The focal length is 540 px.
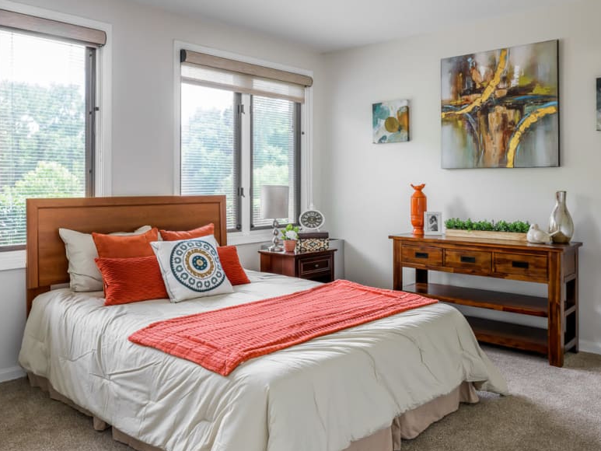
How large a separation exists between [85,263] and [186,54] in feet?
6.06

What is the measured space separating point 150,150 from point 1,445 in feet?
7.29

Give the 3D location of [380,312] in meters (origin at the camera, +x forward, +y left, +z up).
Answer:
(2.87, -0.43, -0.46)

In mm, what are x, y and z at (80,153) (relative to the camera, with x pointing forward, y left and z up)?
(3721, 1536, 502)

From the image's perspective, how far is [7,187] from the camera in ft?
11.1

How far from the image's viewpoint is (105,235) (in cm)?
340

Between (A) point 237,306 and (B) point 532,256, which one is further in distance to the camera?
(B) point 532,256

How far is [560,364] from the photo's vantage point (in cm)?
366

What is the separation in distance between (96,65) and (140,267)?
156 cm

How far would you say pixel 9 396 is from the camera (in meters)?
3.09

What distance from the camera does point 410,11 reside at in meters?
4.16

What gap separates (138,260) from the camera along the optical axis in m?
3.23

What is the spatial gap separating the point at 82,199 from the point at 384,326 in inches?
86.9

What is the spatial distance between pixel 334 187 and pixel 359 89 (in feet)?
3.23

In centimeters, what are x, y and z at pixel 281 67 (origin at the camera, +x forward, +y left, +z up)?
(503, 18, 148)

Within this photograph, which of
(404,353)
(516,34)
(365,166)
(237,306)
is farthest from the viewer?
(365,166)

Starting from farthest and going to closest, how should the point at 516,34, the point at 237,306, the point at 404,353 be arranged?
the point at 516,34
the point at 237,306
the point at 404,353

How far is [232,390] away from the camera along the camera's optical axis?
1.98 metres

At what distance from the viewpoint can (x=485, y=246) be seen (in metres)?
3.94

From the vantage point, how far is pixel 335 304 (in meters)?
3.02

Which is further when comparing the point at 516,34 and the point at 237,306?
the point at 516,34

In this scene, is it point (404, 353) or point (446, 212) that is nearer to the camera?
point (404, 353)

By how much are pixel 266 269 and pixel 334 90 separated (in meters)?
2.02
